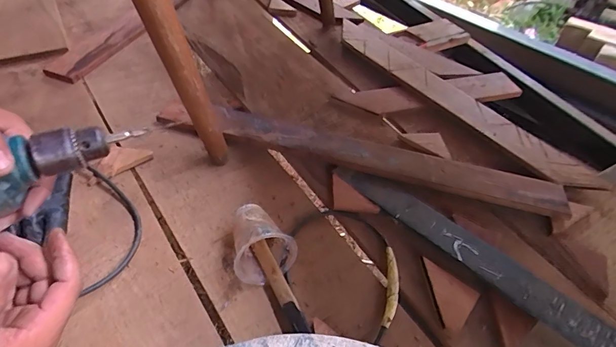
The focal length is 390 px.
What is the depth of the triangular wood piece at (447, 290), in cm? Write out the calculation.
Endpoints: (422, 257), (480, 295)
Actual size ≈ 8.2 cm
Size in pixels = √((480 − 422)² + (295 − 257)²) = 69 px
Depth = focal length × actual size / size in pixels = 390 × 8.2 / 69 = 46.3 cm
